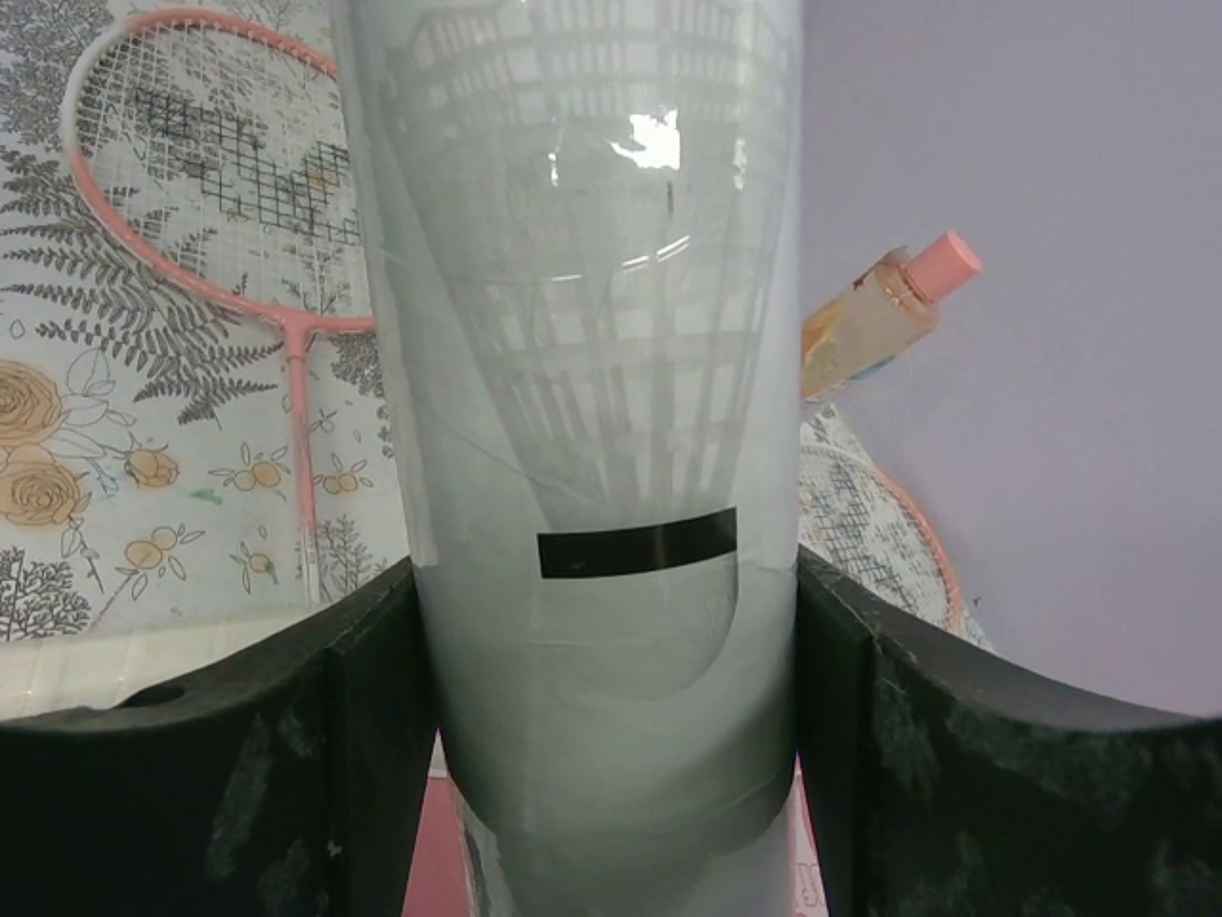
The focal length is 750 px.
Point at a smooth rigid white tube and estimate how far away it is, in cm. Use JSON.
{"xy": [575, 167], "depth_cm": 8.4}
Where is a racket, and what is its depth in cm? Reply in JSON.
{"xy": [201, 123], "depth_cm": 41.1}
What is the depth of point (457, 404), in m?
0.094
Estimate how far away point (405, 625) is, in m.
0.114
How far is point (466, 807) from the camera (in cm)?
11.6
